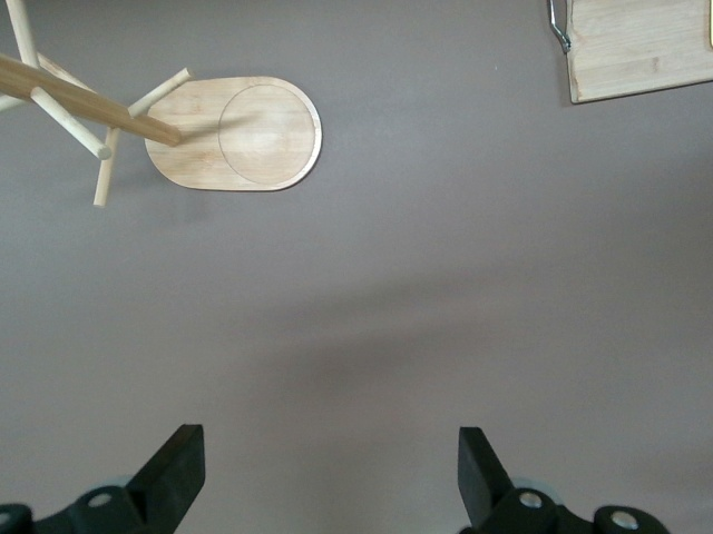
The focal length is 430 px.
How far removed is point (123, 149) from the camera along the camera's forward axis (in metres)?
0.54

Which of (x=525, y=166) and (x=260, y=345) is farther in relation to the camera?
(x=260, y=345)

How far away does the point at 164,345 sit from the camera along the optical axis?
0.58 metres

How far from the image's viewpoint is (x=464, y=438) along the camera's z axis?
0.14 metres

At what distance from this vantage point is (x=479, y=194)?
1.801 feet

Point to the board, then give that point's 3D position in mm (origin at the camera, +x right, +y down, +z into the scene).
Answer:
[641, 43], at (331, -269, 505)

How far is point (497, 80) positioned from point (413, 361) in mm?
373

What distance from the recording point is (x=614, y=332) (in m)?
0.58

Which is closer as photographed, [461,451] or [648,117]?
[461,451]

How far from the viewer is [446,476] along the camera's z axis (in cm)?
61.0

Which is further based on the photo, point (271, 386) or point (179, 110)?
point (271, 386)

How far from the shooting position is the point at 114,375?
585 millimetres

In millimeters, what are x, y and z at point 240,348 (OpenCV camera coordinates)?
(-161, 103, 580)

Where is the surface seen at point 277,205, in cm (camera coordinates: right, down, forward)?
(-10.5, -8.5, 55.0)

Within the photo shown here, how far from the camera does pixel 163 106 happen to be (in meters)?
0.52

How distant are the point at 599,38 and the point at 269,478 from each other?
71.2 cm

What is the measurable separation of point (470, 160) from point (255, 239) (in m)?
0.29

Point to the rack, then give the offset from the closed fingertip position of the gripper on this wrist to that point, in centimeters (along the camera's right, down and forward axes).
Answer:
(241, 135), offset (-13.6, -23.1, 36.6)

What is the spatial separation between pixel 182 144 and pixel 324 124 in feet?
0.58
